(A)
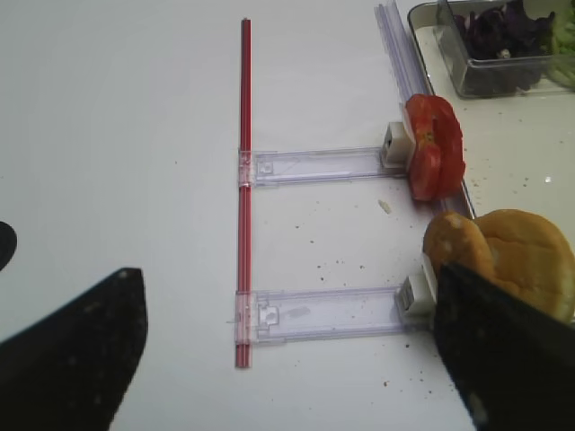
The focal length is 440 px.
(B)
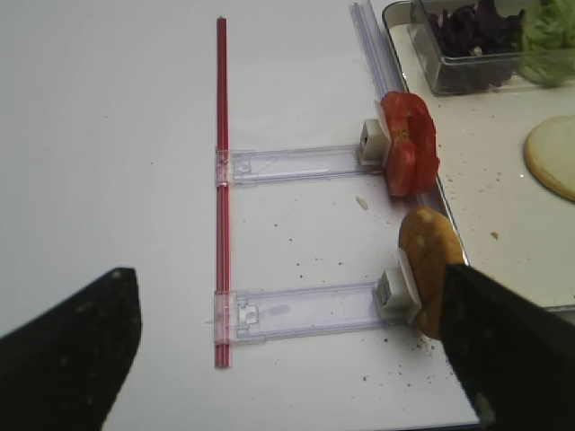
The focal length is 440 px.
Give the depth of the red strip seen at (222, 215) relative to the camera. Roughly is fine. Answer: 38 cm
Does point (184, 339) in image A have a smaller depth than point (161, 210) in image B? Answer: yep
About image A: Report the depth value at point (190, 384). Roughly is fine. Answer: 31 cm
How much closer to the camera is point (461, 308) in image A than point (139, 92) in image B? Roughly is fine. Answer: 36 cm
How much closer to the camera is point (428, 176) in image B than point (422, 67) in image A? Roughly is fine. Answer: 11 cm
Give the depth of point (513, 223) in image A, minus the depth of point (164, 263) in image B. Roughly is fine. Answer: -8 cm
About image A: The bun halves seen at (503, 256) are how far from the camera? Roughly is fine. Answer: 28 cm
